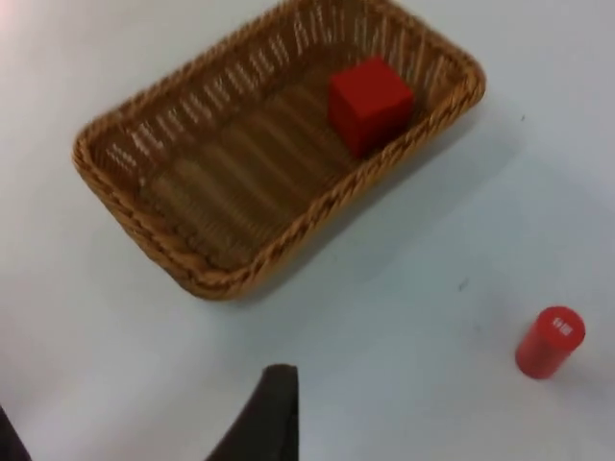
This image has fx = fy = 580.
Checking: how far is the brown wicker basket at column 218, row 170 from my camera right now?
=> That's 0.497 m.
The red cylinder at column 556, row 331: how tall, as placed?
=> Its top is 0.061 m up.
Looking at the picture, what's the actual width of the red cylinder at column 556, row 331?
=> I'd say 0.027 m.
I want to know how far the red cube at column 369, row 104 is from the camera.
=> Approximately 0.451 m.
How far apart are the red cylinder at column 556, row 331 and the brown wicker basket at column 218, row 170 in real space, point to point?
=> approx 0.290 m
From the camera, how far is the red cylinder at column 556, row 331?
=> The red cylinder at column 556, row 331 sits about 0.359 m away.
